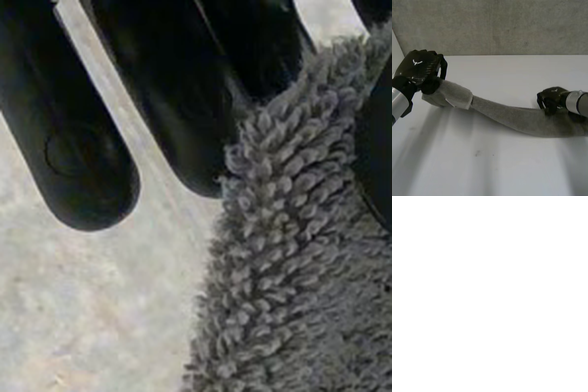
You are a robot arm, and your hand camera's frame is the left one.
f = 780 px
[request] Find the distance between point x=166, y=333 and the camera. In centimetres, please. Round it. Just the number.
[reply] 69
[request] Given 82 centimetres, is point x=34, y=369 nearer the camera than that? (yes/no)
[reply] Yes
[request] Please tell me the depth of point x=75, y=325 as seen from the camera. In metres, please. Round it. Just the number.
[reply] 0.67
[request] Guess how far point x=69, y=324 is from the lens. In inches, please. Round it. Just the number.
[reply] 26
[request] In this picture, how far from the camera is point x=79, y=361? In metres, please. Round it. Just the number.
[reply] 0.67
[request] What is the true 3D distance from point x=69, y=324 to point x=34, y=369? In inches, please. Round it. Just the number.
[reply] 2
